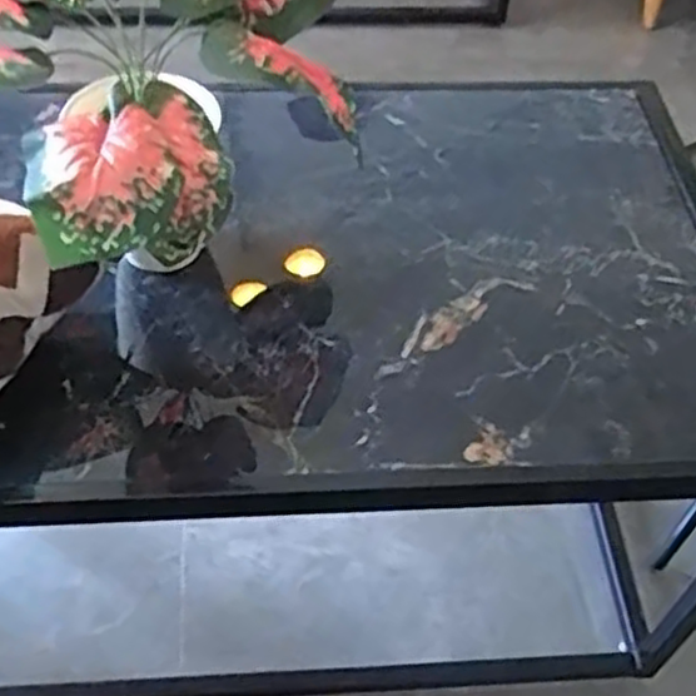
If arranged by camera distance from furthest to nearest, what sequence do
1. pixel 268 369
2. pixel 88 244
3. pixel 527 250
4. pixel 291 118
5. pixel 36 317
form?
pixel 291 118
pixel 527 250
pixel 268 369
pixel 36 317
pixel 88 244

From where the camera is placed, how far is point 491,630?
1.212 m

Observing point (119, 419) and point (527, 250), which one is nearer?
point (119, 419)

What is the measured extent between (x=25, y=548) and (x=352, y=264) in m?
0.668

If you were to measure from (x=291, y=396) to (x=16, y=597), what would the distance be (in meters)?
0.624

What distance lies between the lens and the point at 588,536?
1.271m

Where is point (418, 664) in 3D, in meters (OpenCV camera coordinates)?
(0.098, 0.435, 1.145)

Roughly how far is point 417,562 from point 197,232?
0.740 meters

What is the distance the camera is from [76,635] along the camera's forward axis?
117.1cm

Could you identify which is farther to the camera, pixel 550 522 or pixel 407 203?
pixel 550 522

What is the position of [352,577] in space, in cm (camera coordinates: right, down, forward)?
(0.6, 34.4, 126.3)

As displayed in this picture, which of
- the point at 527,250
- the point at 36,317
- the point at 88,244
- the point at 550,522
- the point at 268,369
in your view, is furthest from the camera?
the point at 550,522

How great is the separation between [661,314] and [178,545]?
2.462ft

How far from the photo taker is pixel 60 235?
2.133 feet

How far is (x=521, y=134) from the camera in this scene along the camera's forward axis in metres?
1.146

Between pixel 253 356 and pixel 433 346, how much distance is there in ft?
0.595

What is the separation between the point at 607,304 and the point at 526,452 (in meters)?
0.225

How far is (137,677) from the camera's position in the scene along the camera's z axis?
112.4 cm

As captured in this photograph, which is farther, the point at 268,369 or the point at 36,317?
the point at 268,369

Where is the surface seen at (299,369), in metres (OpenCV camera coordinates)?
(-0.048, 0.024, 0.862)

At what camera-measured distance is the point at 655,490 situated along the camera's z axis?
78.2cm

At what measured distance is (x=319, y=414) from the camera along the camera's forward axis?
832 mm

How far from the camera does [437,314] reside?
92.0cm
